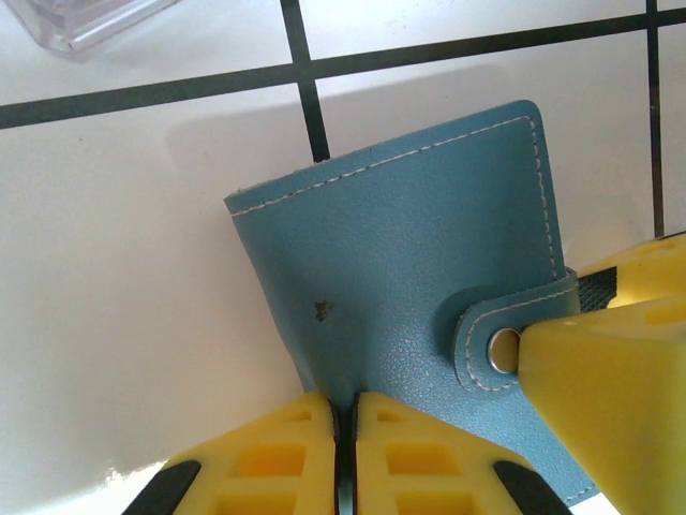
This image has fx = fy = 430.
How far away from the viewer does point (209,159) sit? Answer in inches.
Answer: about 3.5in
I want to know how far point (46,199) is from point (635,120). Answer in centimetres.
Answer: about 14.9cm
